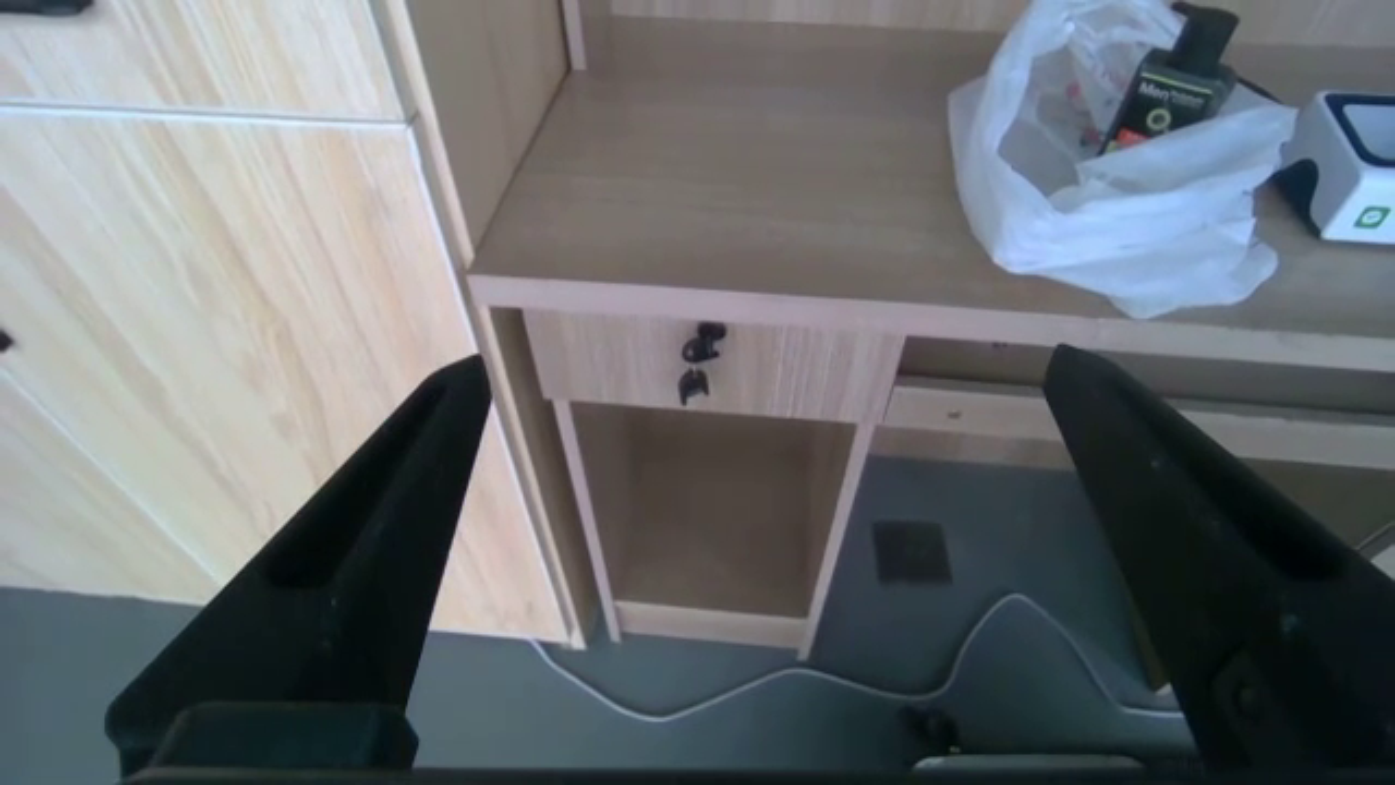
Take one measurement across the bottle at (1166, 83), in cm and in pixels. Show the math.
Real size: about 6.2 cm
Endpoints: (1139, 67), (1216, 112)
Apparent size = sqrt((1216 - 1139)^2 + (112 - 67)^2) = 89 px
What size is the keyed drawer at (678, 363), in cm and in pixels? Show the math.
Real size: about 28.5 cm
Endpoints: (532, 352), (892, 380)
Apparent size = sqrt((892 - 532)^2 + (380 - 352)^2) = 361 px
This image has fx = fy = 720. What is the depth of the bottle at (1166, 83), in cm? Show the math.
Distance = focal length * real size / apparent size = 720 * 6.2 / 89 = 50.2 cm
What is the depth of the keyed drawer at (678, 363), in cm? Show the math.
Distance = focal length * real size / apparent size = 720 * 28.5 / 361 = 56.8 cm
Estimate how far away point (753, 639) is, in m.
1.013
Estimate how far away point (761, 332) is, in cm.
52.7
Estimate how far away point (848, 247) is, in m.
0.524
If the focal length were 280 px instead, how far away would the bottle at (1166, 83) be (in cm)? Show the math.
Distance = focal length * real size / apparent size = 280 * 6.2 / 89 = 19.5 cm
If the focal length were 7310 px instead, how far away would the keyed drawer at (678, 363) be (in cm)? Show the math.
Distance = focal length * real size / apparent size = 7310 * 28.5 / 361 = 577.1 cm
